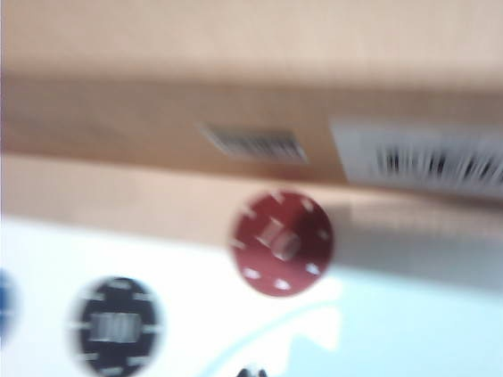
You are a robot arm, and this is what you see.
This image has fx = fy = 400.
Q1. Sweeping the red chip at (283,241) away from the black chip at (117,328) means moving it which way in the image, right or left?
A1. right

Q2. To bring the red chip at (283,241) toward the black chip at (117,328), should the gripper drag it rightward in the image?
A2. no

